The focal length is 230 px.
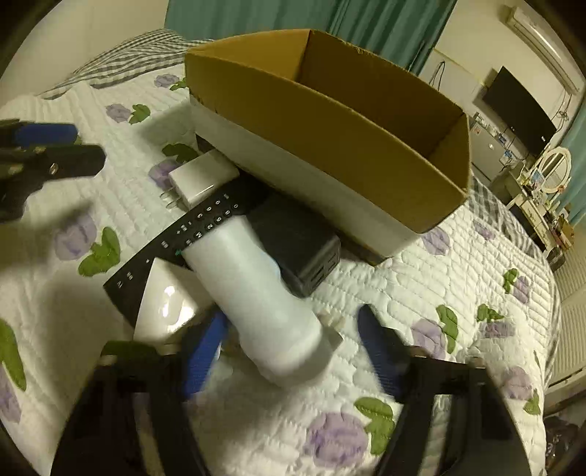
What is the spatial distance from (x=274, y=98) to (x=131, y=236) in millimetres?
140

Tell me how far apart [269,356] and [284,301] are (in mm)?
27

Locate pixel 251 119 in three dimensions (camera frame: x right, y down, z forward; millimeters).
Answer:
(-27, -83, 130)

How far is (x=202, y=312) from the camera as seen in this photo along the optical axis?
109 millimetres

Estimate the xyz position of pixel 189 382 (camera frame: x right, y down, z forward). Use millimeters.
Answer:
(-35, 47, 61)

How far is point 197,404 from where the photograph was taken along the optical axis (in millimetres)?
97

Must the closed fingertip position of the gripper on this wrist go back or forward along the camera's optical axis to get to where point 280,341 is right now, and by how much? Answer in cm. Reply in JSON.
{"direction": "back", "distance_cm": 3.4}

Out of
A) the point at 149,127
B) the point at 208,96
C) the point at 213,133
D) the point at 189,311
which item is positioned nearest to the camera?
the point at 189,311

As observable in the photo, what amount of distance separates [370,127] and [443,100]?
184 millimetres

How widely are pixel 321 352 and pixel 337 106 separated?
12.3cm

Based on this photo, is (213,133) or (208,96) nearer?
(208,96)

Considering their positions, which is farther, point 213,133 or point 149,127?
point 149,127

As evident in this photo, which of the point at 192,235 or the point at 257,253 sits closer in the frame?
the point at 257,253

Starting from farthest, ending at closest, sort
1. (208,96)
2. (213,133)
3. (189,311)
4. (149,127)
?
(149,127)
(213,133)
(208,96)
(189,311)

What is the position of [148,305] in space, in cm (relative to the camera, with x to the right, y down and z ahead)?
(-7.5, 3.1, 9.8)

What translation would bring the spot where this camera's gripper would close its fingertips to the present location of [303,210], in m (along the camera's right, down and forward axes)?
(0.006, -0.061, 0.027)

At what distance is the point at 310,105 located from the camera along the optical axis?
4.05 inches

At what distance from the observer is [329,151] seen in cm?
11.9

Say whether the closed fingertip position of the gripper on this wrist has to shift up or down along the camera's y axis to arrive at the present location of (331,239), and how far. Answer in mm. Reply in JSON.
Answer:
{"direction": "up", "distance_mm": 41}

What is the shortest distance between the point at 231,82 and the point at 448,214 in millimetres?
153

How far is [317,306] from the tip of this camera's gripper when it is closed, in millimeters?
28

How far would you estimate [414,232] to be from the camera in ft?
0.415

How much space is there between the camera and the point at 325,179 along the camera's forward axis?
0.137 m

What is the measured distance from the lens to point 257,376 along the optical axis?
0.380 ft

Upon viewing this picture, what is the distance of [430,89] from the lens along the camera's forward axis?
0.171m

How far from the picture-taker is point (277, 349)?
94mm

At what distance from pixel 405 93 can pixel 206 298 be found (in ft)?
0.933
